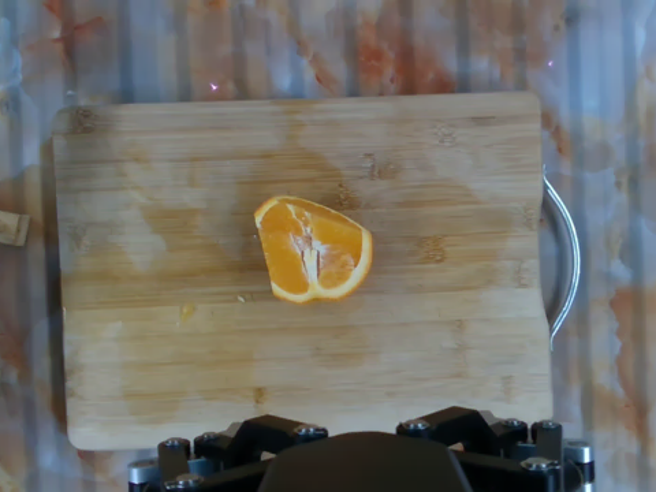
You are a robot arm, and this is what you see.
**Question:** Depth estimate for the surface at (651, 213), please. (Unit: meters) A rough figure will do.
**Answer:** 0.43 m.

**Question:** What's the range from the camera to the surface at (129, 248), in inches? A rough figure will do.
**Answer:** 17 in.

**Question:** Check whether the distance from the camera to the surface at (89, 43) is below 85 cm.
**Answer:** Yes.

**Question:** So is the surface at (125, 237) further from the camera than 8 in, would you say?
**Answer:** Yes.

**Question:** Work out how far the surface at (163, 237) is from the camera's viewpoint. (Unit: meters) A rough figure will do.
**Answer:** 0.43 m.

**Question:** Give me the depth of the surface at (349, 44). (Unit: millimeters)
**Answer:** 440 mm.

